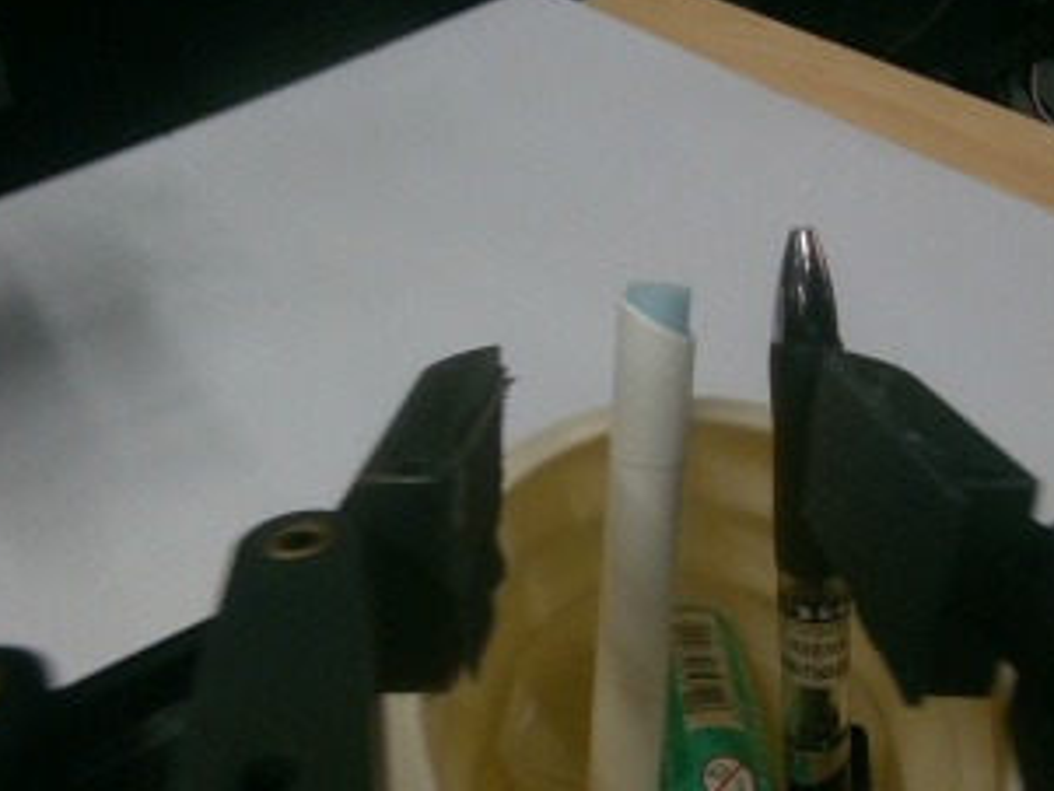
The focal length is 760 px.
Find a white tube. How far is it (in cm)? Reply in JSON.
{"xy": [653, 341], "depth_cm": 11.6}
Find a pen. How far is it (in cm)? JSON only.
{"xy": [814, 603], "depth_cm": 10.8}
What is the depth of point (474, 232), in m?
0.328
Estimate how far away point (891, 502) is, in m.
0.075
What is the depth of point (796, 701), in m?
0.128
